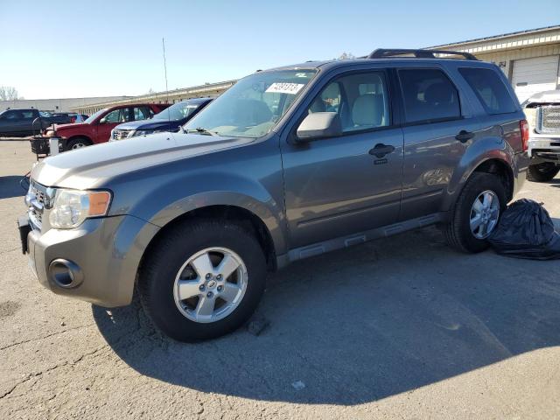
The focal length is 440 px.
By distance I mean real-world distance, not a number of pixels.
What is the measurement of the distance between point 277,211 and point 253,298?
0.65 metres

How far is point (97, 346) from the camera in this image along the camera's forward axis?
9.73ft

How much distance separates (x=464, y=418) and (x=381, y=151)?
2.08m

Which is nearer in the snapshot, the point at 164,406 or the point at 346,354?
the point at 164,406

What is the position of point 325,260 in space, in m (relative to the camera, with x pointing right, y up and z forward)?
(0.47, -0.52, 4.52)

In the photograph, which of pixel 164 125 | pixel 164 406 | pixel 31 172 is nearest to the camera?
pixel 164 406

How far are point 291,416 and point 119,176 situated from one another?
65.9 inches

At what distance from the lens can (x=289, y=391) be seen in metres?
2.51

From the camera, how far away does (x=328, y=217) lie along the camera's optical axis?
347 cm

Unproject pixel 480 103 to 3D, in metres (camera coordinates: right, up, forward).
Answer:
(2.05, 1.08, 4.50)

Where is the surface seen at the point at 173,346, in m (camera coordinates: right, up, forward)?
(-0.71, -0.91, 2.96)

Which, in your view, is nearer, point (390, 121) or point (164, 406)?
point (164, 406)

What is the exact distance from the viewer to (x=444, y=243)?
497 centimetres

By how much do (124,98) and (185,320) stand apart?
64748 mm

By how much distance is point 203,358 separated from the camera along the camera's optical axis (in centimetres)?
283

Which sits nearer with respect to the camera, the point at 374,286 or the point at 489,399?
the point at 489,399

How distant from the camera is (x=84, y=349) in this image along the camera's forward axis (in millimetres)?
2930

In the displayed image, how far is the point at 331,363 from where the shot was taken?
9.02 ft

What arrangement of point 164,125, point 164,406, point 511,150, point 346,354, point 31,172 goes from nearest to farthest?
point 164,406 → point 346,354 → point 31,172 → point 511,150 → point 164,125

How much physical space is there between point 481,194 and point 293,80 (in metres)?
2.32

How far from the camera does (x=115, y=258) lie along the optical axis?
2.61 m

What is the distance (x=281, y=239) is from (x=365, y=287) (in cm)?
106

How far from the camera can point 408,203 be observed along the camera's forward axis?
3.98m
